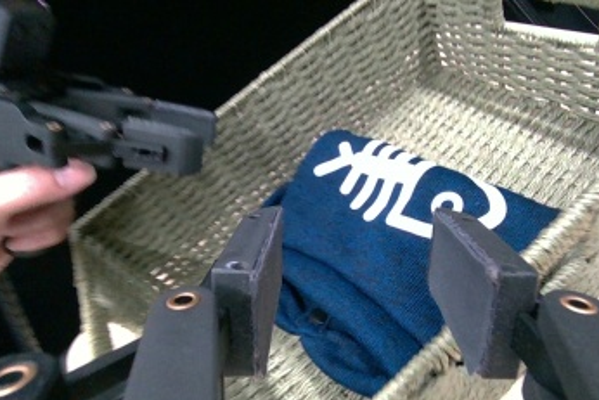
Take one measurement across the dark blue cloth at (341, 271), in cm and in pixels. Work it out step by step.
Actual size ≈ 15.7 cm
Edge pixels: (284, 328), (446, 169)
Size in the image = sqrt((446 - 284)^2 + (328 - 169)^2) = 227 px
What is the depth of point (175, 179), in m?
0.319
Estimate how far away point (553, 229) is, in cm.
14.7
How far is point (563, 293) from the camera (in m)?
0.069
